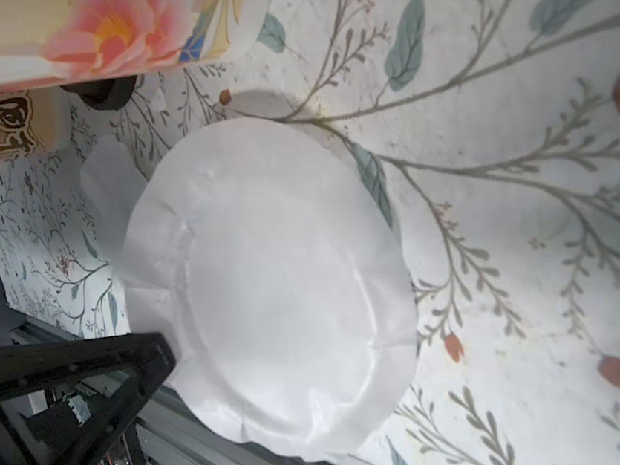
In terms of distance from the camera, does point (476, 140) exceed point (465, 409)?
No.
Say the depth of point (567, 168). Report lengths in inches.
4.2
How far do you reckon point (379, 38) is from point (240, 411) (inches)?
7.1
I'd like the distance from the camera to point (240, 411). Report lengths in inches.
9.7
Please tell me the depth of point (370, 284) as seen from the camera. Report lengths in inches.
6.4
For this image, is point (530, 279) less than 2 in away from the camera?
No.
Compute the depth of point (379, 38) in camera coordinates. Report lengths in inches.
5.4
